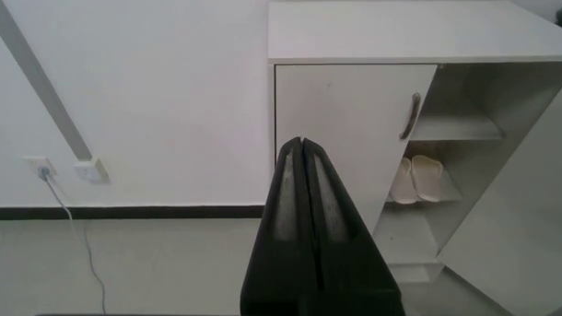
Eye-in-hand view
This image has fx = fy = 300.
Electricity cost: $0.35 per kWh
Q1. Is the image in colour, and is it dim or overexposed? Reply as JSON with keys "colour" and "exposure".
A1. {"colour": true, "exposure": "dim"}

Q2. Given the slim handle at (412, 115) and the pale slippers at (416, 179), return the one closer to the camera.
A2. The slim handle.

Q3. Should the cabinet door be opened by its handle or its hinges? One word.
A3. Handle

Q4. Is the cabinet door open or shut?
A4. It's shut.

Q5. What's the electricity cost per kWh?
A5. The electricity cost is $0.35 per kWh.

